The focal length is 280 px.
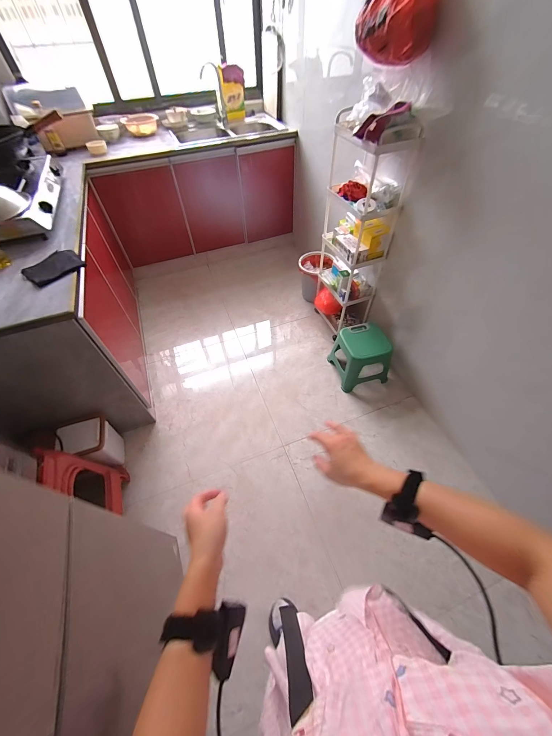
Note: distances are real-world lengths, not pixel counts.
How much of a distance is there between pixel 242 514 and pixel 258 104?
2.826m

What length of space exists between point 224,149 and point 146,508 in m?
2.200

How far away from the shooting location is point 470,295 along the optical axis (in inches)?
47.50

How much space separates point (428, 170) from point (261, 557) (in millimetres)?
1701

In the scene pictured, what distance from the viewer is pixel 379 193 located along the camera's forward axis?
1207mm

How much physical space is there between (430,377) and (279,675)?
1.415m

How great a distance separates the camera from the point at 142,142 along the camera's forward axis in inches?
72.66

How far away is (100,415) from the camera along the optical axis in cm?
130.9

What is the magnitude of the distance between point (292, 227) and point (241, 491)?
211.3 cm

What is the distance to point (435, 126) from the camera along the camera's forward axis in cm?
102.6

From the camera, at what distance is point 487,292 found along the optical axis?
3.743ft

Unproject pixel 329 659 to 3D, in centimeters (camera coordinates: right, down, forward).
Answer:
(7.2, 39.5, 38.2)

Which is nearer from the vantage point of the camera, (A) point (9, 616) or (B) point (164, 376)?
(A) point (9, 616)

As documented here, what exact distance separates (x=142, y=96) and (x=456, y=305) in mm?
2416

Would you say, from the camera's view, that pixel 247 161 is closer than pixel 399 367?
No

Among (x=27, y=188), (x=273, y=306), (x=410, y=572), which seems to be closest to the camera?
(x=410, y=572)

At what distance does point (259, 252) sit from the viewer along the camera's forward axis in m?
2.409

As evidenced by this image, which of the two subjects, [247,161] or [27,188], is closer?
[27,188]

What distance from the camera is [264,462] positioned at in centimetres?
136.8

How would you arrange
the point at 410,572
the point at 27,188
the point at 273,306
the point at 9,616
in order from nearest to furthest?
the point at 9,616
the point at 410,572
the point at 27,188
the point at 273,306

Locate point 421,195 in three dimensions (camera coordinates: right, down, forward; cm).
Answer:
(60.5, -71.8, 118.1)

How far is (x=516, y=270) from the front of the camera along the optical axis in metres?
1.029

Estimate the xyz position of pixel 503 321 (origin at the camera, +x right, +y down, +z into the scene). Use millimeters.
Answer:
(897, -182, 1121)
